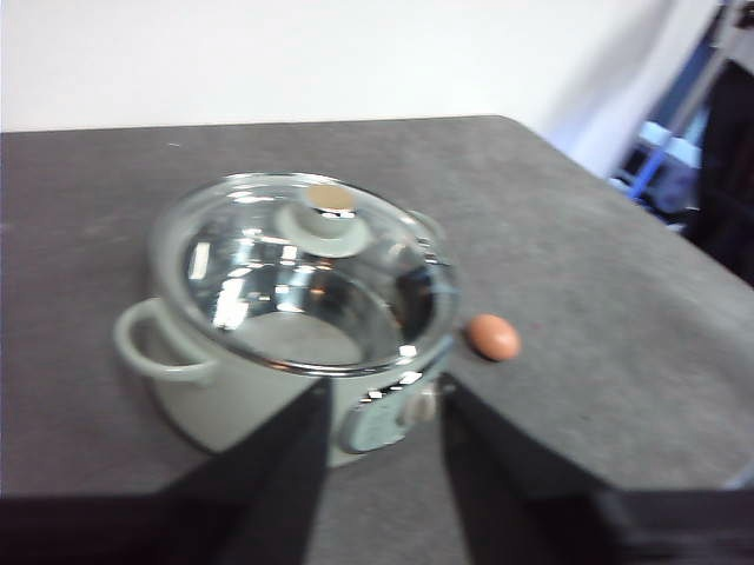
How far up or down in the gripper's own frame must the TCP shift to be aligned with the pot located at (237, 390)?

11.4 cm down

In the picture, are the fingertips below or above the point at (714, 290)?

below

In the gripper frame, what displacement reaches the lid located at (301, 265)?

8.1 cm left, 9.0 cm down, 36.6 cm forward

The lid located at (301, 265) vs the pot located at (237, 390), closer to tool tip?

the pot

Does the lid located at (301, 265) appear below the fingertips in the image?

no

